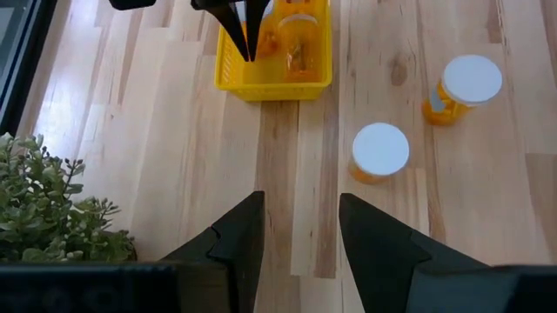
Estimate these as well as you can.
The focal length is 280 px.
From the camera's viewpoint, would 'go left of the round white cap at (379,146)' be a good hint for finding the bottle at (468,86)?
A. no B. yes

A

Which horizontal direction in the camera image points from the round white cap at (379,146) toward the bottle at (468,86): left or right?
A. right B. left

A

